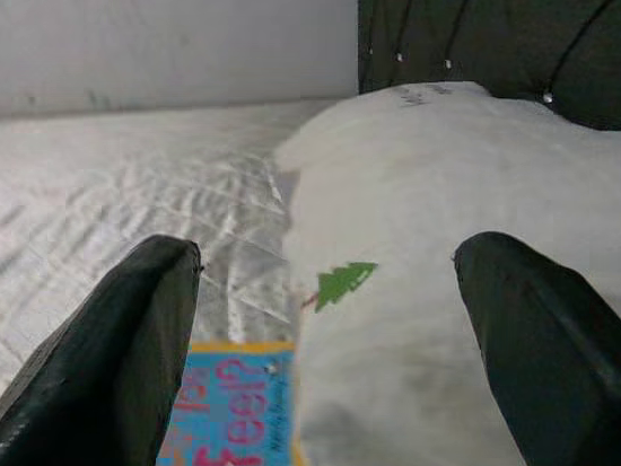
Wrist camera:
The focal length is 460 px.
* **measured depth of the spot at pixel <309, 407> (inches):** 10.5
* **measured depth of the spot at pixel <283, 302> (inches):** 19.0
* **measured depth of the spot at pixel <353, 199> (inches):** 14.6
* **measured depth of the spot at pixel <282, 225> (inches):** 25.4
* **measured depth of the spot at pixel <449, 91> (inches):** 20.1
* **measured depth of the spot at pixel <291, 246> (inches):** 16.3
